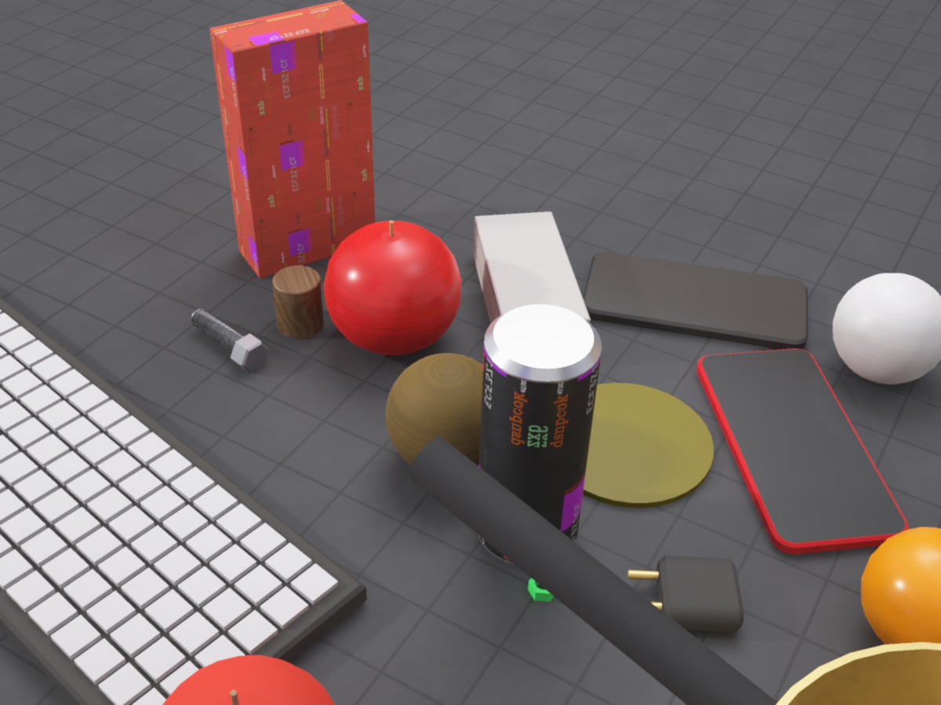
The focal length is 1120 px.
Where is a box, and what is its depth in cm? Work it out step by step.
Location: (296, 131)
Edges: (286, 11), (319, 259)
Size in pixels = sqrt((319 - 286)^2 + (259 - 11)^2) = 250 px
True size ≈ 16.7 cm
Depth = focal length * true size / size in pixels = 1120 * 16.7 / 250 = 74.8 cm
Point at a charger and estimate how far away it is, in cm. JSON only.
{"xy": [698, 592], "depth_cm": 54.3}
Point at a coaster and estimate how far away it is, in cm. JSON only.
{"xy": [644, 447], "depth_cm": 63.5}
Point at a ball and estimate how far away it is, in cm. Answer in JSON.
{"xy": [437, 406], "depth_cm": 57.6}
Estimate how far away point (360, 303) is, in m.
0.649
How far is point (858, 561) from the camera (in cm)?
58.1
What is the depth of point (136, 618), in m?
0.523
